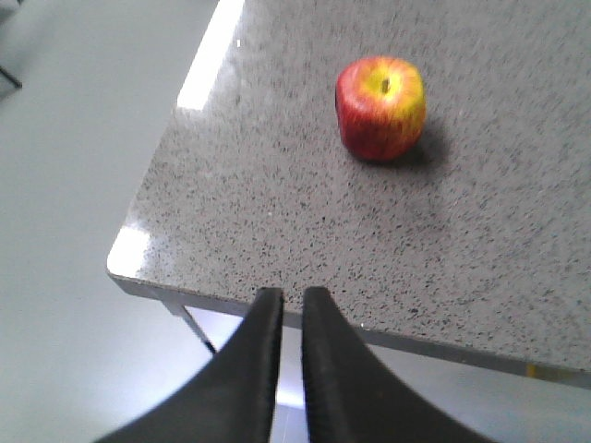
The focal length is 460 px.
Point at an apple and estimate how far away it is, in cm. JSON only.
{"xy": [380, 103], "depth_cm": 31.8}
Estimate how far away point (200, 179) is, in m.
0.36
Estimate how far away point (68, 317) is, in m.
1.18
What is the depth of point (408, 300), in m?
0.31
